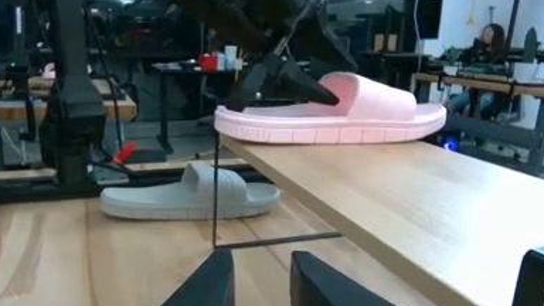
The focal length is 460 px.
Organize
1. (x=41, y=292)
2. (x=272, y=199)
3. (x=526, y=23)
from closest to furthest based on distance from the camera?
(x=41, y=292) < (x=272, y=199) < (x=526, y=23)

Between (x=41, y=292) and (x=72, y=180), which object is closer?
(x=41, y=292)

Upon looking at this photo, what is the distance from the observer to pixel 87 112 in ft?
2.184

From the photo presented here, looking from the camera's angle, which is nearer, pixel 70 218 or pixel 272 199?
pixel 70 218

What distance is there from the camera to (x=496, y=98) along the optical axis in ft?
11.899

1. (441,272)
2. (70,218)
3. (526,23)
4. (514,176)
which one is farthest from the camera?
(526,23)

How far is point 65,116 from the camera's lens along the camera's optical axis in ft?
2.132

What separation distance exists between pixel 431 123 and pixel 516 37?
13.242 ft

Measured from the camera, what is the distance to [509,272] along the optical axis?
0.705 feet

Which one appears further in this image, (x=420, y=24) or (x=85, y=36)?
(x=420, y=24)

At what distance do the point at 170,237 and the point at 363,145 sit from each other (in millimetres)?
276

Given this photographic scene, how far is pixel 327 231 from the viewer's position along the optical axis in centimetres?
63.9

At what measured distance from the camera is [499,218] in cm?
28.2

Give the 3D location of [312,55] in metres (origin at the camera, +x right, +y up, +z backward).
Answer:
(0.042, 0.104, -0.518)

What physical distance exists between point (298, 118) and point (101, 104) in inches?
14.28

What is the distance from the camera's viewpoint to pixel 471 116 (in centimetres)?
374.5

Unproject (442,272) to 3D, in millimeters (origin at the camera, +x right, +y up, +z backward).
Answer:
(76, -54, -212)

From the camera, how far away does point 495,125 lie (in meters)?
3.431

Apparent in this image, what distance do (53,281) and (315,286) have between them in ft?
1.505

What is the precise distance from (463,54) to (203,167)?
11.568 ft

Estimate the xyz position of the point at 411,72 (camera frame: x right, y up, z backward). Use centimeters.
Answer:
(112.5, 64.3, -394.6)

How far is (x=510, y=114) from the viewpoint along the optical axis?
3.598 meters

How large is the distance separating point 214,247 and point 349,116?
0.231 metres
